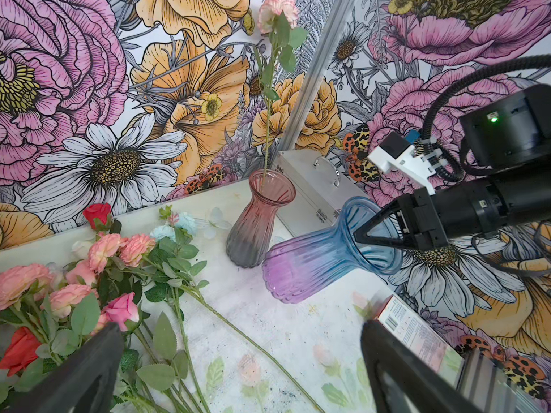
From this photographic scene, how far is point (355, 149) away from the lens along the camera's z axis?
76.4cm

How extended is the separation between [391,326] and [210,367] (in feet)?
1.30

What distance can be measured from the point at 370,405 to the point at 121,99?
71.3 centimetres

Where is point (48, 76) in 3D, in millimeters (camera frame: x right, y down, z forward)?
(-351, -188, 328)

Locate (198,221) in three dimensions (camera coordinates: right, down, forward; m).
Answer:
(-0.213, 0.037, 0.643)

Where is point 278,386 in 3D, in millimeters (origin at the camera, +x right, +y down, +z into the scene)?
(2, 301, 448)

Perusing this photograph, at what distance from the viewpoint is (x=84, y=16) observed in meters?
0.32

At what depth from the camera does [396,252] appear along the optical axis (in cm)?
36.6

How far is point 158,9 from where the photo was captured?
0.38 metres

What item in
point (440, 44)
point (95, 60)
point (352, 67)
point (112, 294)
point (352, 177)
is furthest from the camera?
point (352, 177)

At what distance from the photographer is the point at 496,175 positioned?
29.6 centimetres

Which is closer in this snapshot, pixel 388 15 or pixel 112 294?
pixel 112 294

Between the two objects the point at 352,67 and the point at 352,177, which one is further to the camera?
the point at 352,177

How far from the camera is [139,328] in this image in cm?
42.2

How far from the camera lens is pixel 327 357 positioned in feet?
1.71

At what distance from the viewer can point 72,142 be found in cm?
40.4

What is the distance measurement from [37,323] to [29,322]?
0.02m

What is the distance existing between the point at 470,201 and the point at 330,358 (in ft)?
1.26

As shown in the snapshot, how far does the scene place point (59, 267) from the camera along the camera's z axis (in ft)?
1.30

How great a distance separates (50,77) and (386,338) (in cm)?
50.9

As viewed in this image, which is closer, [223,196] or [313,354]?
[313,354]

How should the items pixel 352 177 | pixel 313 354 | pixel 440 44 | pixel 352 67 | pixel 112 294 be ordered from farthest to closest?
pixel 352 177, pixel 352 67, pixel 440 44, pixel 313 354, pixel 112 294

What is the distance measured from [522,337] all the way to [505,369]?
0.10 metres
